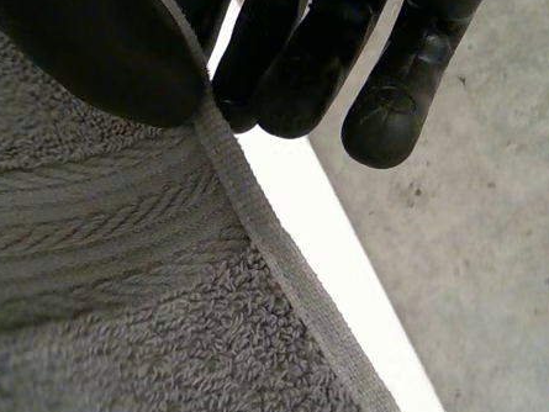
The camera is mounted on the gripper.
Estimate how far from the lens the point at (524,231) is. Report lengths in inches.
=> 19
Estimate how far from the lens the point at (428,248) is. Report lengths in inches.
=> 21
Estimate how far from the lens the point at (453,234) is. Report lengths in inches.
=> 21
